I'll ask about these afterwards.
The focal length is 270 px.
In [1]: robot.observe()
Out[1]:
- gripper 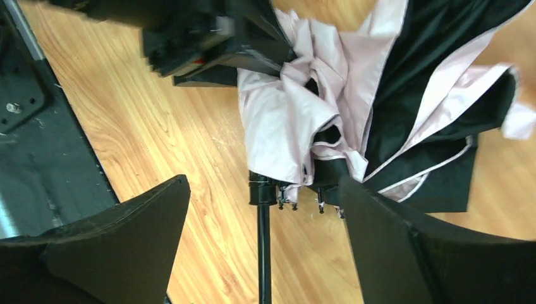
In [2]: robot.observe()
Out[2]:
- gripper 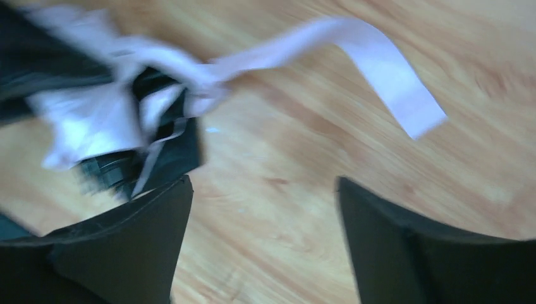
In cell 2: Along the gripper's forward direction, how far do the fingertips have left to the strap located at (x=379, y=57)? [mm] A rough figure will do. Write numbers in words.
One hundred eleven millimetres.
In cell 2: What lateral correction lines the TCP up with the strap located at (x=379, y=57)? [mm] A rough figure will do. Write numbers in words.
Right by ninety-six millimetres.
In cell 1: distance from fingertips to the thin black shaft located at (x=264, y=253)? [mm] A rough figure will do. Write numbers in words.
Sixty-seven millimetres.
